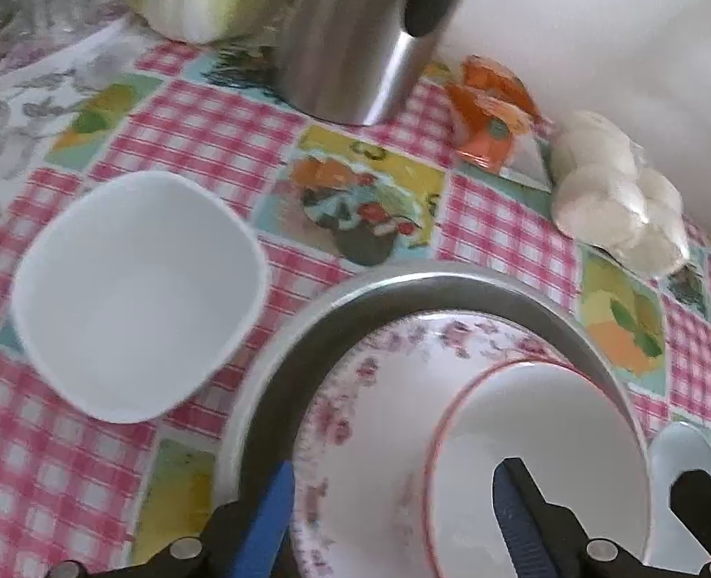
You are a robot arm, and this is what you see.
Question: Based on this photo, what's the distance between the point at (x=143, y=549) and the point at (x=24, y=437)?
[A] 3.5 inches [B] 5.3 inches
Answer: A

Question: The point at (x=154, y=474) or the point at (x=321, y=567): which one is nearer the camera?
[A] the point at (x=321, y=567) [B] the point at (x=154, y=474)
Answer: A

Question: Please tell me the depth of the point at (x=143, y=549) as seen from the camera.
[A] 3.2 inches [B] 6.6 inches [C] 13.7 inches [D] 28.3 inches
Answer: B

Question: Which sits in front relative to the camera, the point at (x=232, y=195) or the point at (x=24, y=437)?
[A] the point at (x=232, y=195) [B] the point at (x=24, y=437)
Answer: B

